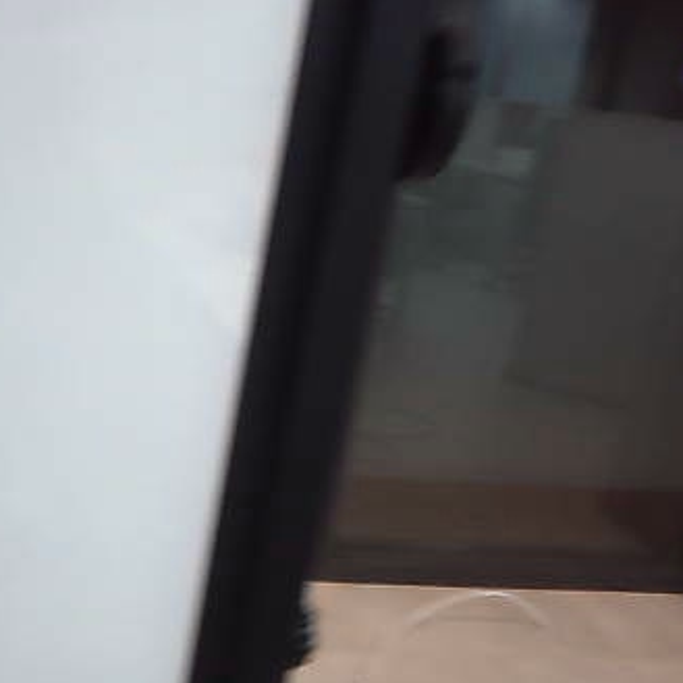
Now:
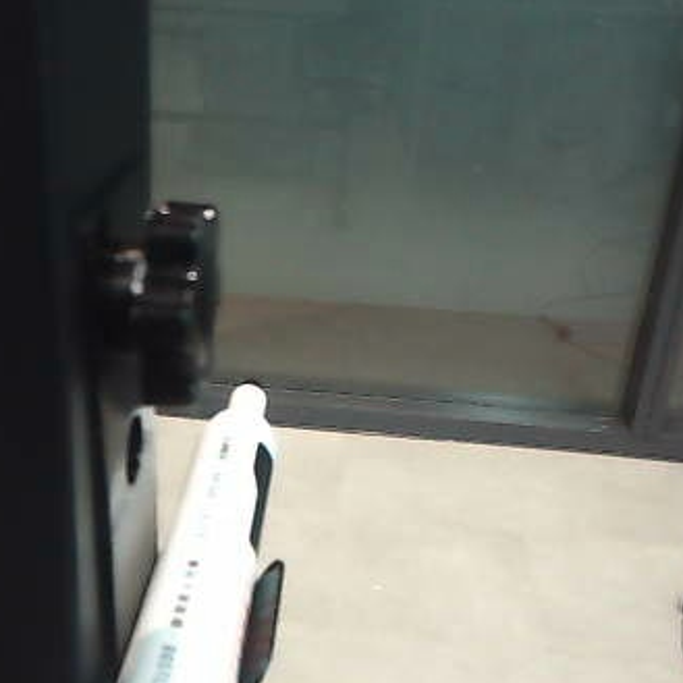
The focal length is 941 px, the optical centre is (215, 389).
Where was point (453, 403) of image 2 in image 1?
hidden
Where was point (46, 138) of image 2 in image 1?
[295, 614]
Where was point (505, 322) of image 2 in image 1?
hidden
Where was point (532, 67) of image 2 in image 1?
hidden
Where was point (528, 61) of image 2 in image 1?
hidden
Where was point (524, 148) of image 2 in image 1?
hidden
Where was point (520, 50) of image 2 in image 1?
hidden
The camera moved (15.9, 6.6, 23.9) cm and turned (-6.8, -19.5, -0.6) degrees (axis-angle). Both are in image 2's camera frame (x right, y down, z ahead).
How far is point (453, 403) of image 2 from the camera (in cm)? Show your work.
In image 1: hidden, so can't triangulate
Depth ~ 166.4 cm
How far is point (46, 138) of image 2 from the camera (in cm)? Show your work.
In image 1: (295, 614)
Lens distortion: small
Without the rotation = (295, 614) rotated by (6.8, 19.5, 0.6) degrees = (633, 515)
Shift in x = 633 - 46 = 587 px
Pixels from centre = 633 - 215 = 418 px
Depth = (focal length * move right - pixels from centre * move ahead) / shift = (941 * 15.9 - 418 * 23.9) / 587 = (14961.9 - 9990.2) / 587 = 4971.7 / 587 = 8.5 cm
